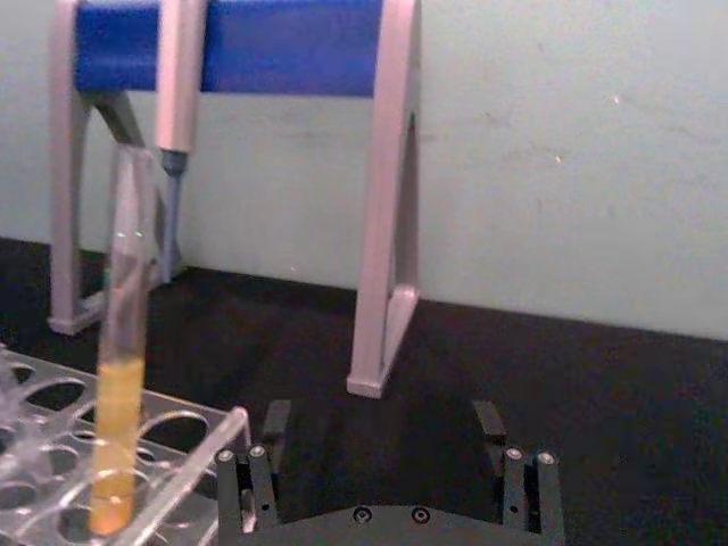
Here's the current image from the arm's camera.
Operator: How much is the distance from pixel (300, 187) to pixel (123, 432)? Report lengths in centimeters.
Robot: about 32.7 cm
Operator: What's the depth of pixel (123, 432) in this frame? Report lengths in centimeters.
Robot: about 19.5 cm
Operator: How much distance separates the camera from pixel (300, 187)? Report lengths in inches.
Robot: about 18.7 in
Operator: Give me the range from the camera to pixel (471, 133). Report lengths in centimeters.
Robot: about 40.9 cm
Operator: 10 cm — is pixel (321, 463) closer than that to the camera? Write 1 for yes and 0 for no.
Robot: 0
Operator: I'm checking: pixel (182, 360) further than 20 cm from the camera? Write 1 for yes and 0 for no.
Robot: 1
